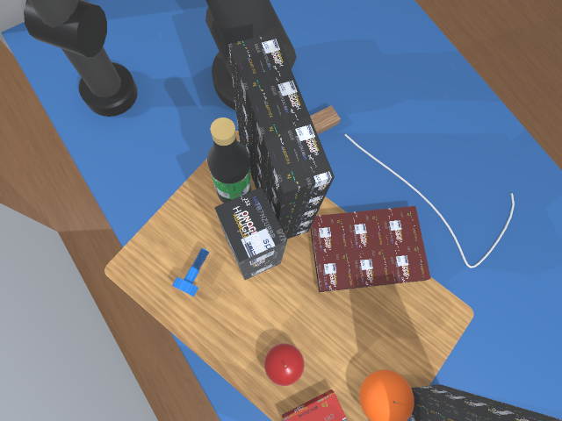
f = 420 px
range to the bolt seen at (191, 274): 667 mm.
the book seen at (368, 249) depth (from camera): 696 mm.
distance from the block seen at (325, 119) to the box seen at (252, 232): 326 mm.
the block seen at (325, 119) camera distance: 763 mm.
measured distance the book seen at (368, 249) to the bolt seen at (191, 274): 287 mm.
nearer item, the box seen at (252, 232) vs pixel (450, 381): The box seen at (252, 232).
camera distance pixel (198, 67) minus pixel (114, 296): -794 mm.
